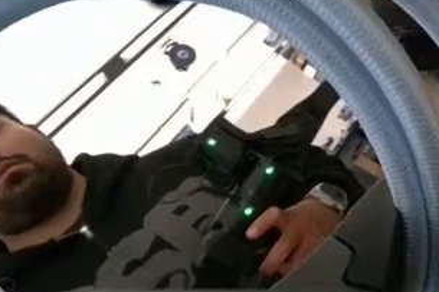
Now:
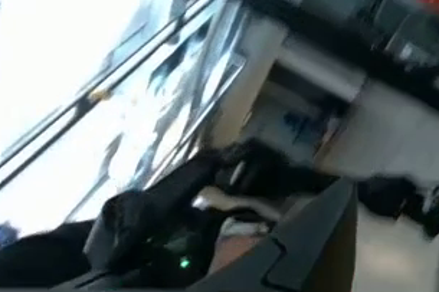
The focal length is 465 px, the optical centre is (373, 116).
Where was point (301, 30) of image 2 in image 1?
out of view
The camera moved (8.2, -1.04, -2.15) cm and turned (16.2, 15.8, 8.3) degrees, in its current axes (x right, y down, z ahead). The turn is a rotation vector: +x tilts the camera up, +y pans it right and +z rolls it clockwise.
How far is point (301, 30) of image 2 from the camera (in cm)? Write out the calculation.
Same point in image 1: out of view, so can't triangulate
Depth ≈ 68.3 cm
